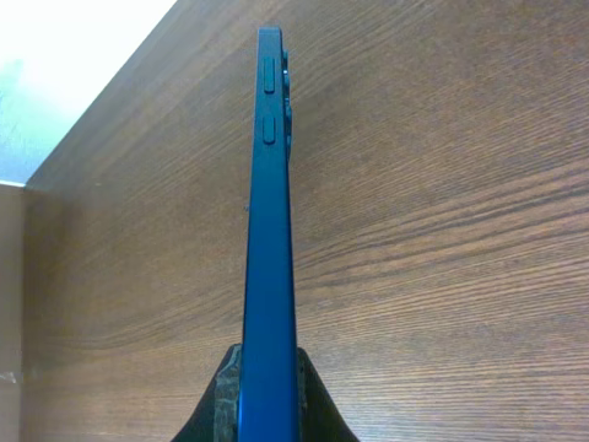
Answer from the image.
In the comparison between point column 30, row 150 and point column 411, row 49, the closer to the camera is point column 411, row 49.
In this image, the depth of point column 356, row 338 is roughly 29.1 cm.
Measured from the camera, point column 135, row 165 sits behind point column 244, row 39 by 12.6 cm.
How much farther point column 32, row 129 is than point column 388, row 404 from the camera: 43.9 cm.
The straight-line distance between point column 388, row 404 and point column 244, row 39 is 36.8 cm.
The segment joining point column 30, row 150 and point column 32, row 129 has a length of 7.6 cm.
